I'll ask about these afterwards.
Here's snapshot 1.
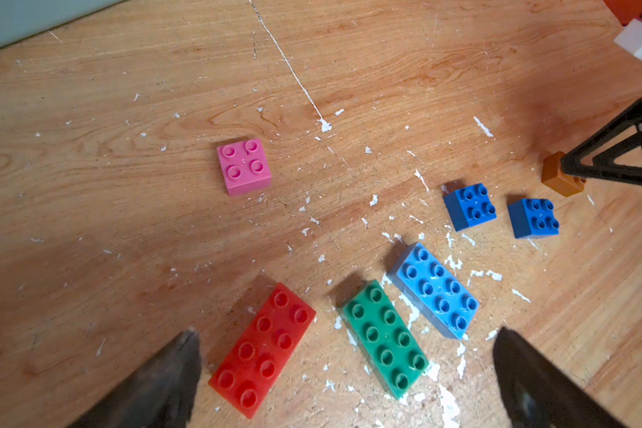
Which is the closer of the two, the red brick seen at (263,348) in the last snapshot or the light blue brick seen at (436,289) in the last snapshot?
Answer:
red brick
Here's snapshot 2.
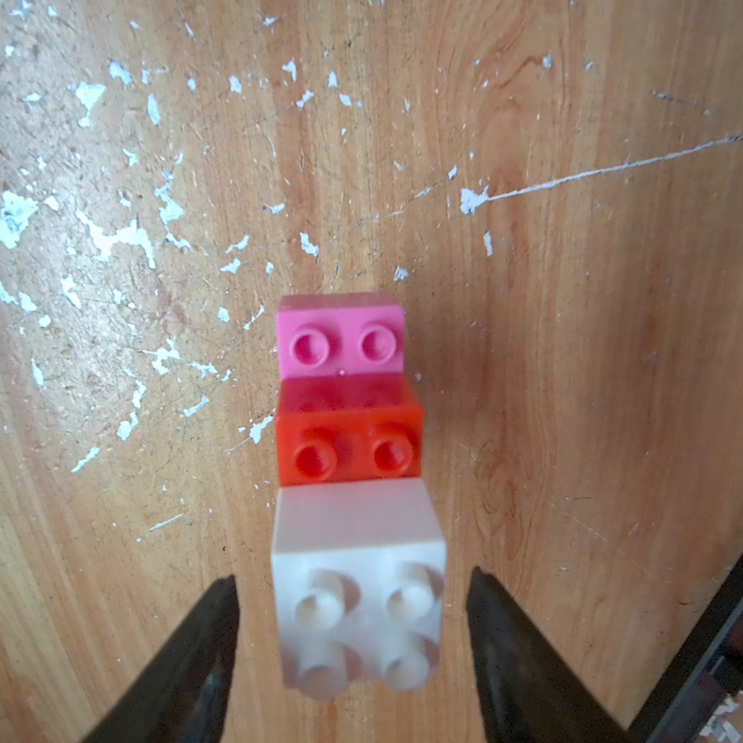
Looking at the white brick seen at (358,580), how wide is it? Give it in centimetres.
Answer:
3.1
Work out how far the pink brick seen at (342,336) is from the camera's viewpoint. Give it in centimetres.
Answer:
10.2
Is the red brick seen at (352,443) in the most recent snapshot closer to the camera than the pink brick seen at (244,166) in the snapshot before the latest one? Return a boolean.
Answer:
True
